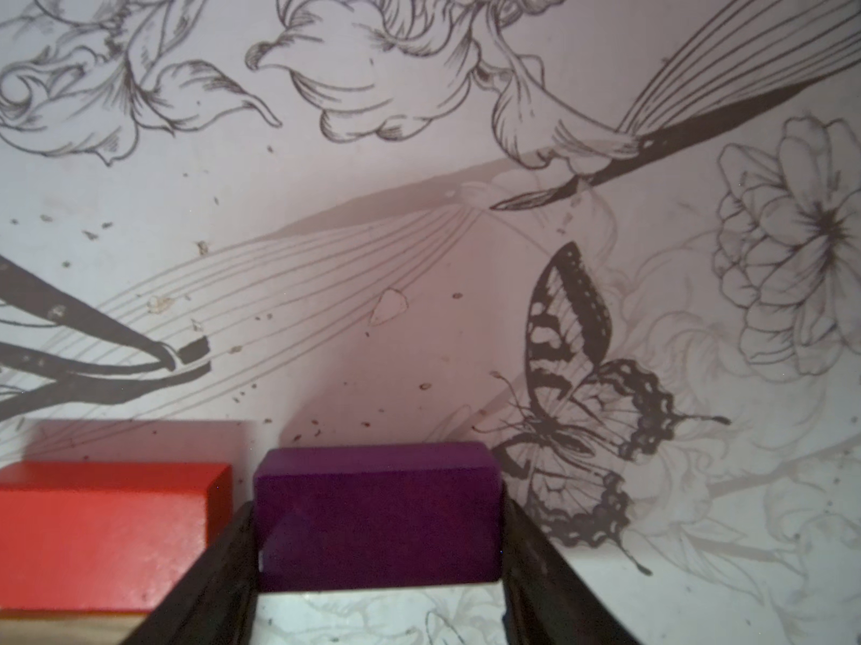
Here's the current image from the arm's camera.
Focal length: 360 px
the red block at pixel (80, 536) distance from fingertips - 7.4 cm.
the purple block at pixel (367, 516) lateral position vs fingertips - Left 0.3 cm.
